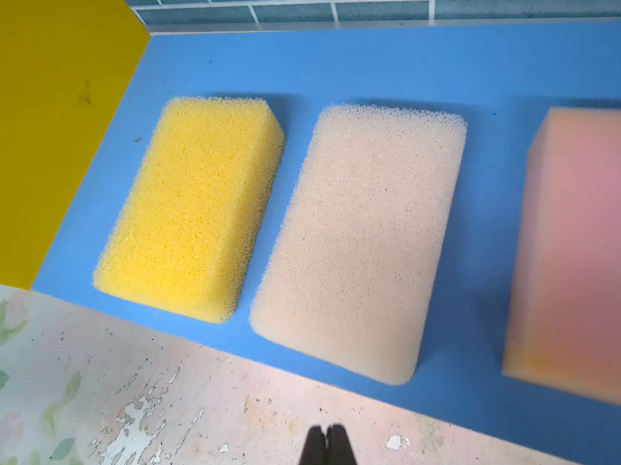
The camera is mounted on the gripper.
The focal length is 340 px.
What's the image-vertical offset of the cream sponge seen at column 346, row 285 from the gripper's line in the wrist camera? Answer in mm. Answer in JSON. Positive means up.
Answer: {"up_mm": 11}
What is the vertical displacement of the yellow sponge seen at column 174, row 260 from the gripper axis in the gripper frame? Answer in mm. Answer in JSON. Positive means up.
Answer: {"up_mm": 7}
Along the approach vector, what's the offset from the TCP to the yellow sponge seen at column 174, row 260? Answer in mm. Answer in JSON.
Answer: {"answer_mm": 86}
Need the left-right offset of the yellow sponge seen at column 174, row 260 wrt the fingertips. Answer in mm. Answer in JSON. Count left as positive.
Answer: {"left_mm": 70}
left or right of the gripper, the cream sponge seen at column 346, row 285? Answer in JSON.
Answer: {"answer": "right"}
